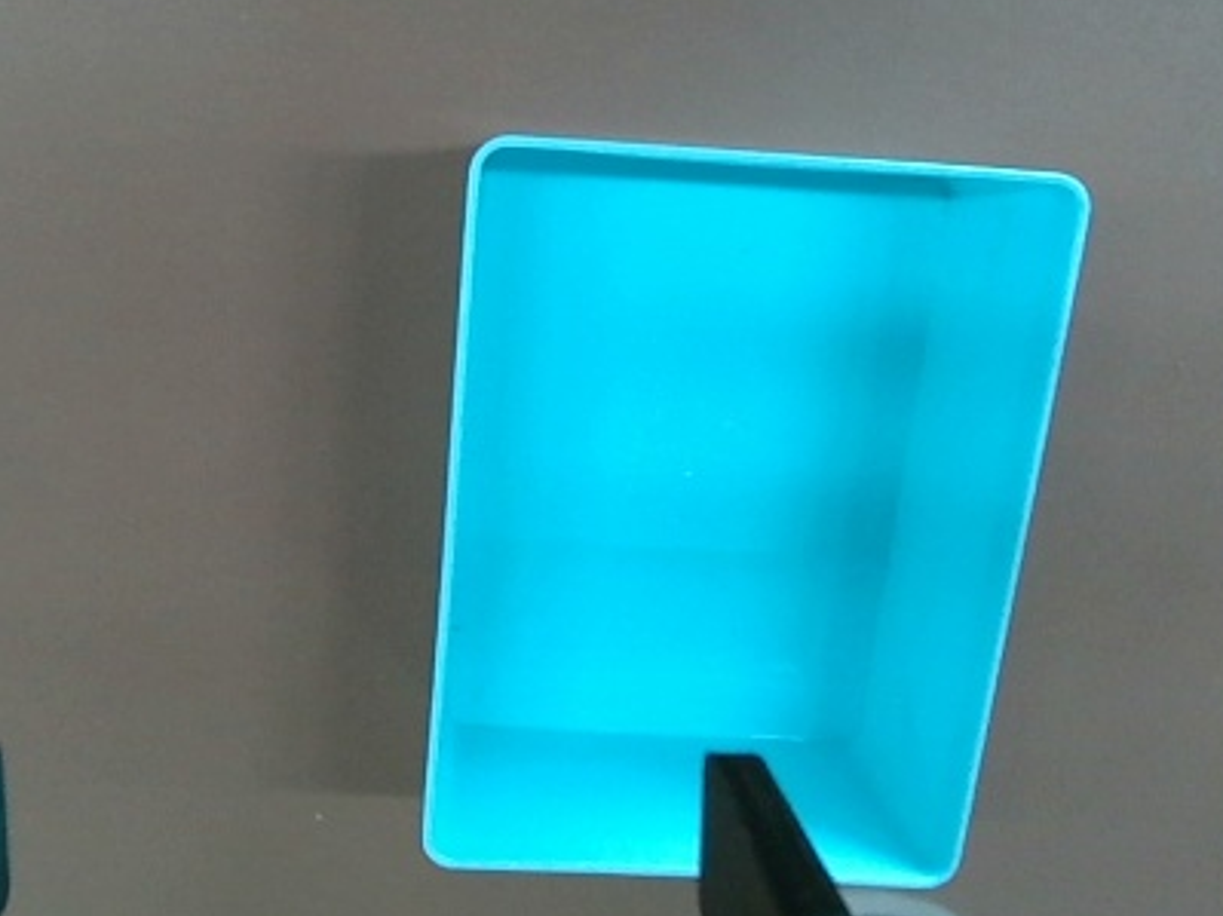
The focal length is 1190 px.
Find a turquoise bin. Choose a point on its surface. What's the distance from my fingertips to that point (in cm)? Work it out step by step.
Where the fingertips would meet: pixel (364, 779), depth ~ 16.4 cm
Turquoise bin: pixel (758, 375), depth ~ 57.2 cm
Forward = object depth - fingertip depth = 57.2 - 16.4 = 40.8 cm
Right of the fingertips ~ 16.3 cm
Down from the fingertips ~ -4.7 cm
Straight-line distance = sqrt(forward**2 + right**2 + down**2) = sqrt(40.8**2 + 16.3**2 + (-4.7)**2) = 44.2 cm
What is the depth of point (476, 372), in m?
0.569
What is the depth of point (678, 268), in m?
0.560
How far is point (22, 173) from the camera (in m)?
0.546
